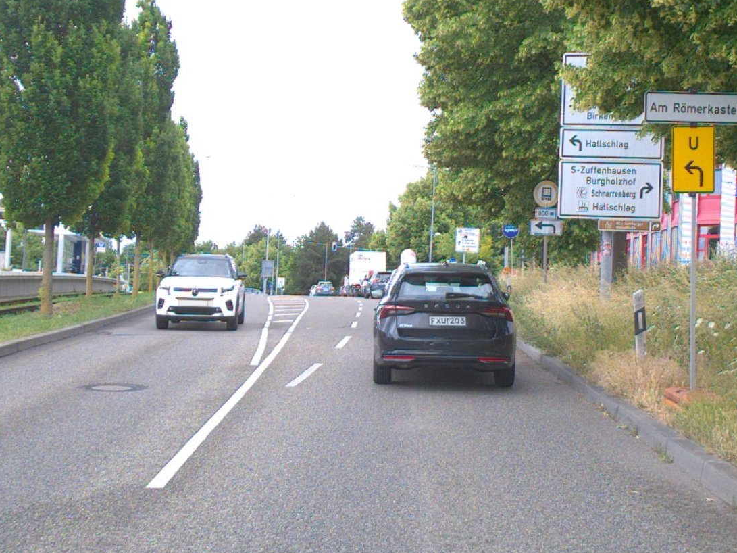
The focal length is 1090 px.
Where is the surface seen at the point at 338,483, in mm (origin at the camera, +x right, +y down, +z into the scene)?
(-203, 1355, 7545)

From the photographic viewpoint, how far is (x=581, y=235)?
37.3m

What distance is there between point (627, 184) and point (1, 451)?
1518 centimetres

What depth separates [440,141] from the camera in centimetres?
2425

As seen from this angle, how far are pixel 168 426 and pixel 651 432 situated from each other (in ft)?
14.3

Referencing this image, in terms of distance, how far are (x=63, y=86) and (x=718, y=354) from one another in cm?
1677

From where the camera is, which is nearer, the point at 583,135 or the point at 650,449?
the point at 650,449

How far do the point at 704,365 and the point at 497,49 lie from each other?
13831 millimetres

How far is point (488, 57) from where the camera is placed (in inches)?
954

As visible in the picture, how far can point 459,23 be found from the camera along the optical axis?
24.5 m

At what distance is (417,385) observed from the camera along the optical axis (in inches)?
532

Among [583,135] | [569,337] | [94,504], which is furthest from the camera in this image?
[583,135]

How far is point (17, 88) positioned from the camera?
80.6 ft

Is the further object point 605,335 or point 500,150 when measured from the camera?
point 500,150

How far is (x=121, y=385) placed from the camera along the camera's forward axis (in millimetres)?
13042

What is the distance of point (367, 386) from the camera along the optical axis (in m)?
13.3

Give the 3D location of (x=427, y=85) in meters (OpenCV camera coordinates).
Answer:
(1.51, -4.68, 27.92)

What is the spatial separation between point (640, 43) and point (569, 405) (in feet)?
13.1

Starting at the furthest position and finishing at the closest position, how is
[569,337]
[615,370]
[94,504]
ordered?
[569,337] → [615,370] → [94,504]

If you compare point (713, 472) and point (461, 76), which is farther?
point (461, 76)

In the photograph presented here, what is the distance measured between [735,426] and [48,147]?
19.6 meters

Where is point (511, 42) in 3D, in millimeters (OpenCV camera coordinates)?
(3202, -4974, 24177)

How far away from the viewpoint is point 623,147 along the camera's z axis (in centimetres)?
2129
